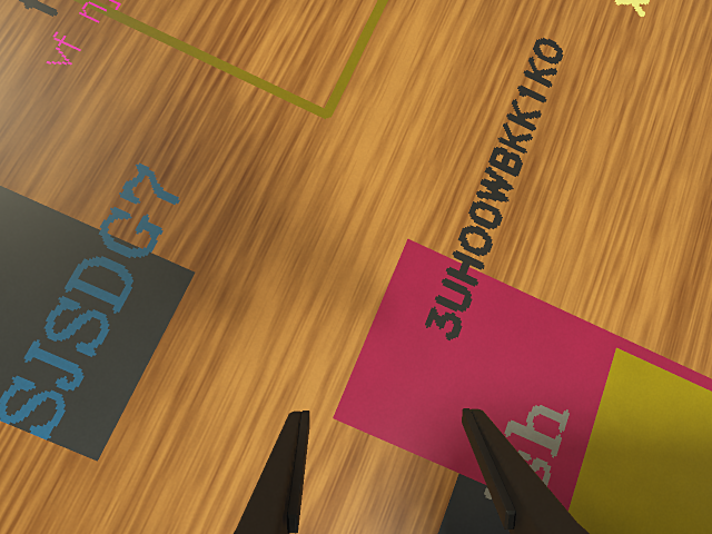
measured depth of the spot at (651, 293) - 17.9 centimetres
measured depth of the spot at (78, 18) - 16.7 centimetres
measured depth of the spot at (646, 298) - 17.8 centimetres
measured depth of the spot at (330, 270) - 16.4 centimetres
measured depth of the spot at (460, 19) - 18.8 centimetres
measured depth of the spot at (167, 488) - 14.5 centimetres
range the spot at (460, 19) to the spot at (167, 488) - 18.6 centimetres
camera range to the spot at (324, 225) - 16.6 centimetres
